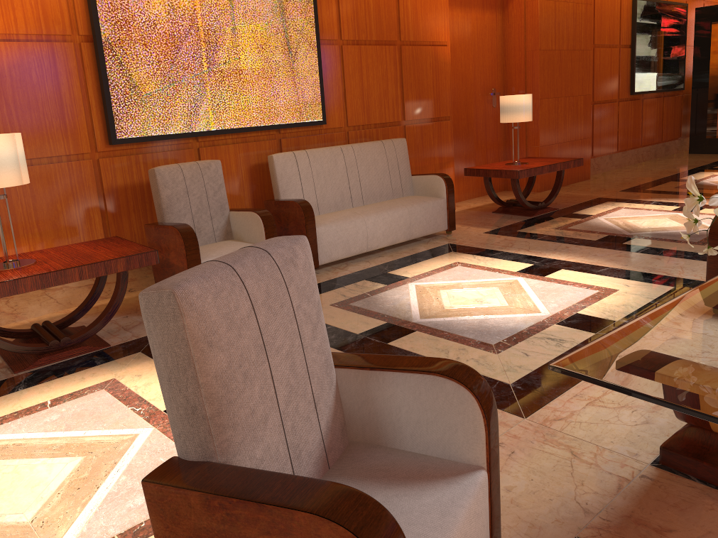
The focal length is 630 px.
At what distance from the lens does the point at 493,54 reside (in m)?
7.94

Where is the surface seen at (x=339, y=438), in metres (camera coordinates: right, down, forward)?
(-0.05, 0.47, 1.74)

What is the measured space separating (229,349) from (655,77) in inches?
424

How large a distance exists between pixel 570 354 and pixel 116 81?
3.78 m

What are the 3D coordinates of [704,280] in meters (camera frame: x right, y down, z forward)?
(2.30, 0.07, 4.18)

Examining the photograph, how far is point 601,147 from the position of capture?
9.41 metres

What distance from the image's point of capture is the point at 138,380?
324 cm

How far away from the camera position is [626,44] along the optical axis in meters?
9.50

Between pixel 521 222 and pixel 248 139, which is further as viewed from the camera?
pixel 521 222

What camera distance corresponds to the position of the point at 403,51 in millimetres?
6359

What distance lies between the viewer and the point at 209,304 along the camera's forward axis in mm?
1352

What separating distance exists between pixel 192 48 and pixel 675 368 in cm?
417

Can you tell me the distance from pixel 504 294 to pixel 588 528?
233 centimetres

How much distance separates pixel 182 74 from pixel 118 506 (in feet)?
11.4

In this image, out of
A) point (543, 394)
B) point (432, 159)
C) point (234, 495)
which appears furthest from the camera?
point (432, 159)

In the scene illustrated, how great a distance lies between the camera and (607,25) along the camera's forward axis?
9047 mm

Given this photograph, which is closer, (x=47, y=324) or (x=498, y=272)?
(x=47, y=324)

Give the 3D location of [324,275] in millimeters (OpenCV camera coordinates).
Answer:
(-267, 52, 4942)

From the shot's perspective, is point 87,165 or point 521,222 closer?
point 87,165

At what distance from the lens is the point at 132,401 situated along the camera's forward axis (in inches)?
118

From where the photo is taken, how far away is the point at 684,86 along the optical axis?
36.7 feet

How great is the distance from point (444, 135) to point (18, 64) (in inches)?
170

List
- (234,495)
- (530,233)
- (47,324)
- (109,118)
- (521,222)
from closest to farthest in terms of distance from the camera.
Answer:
(234,495) → (47,324) → (109,118) → (530,233) → (521,222)
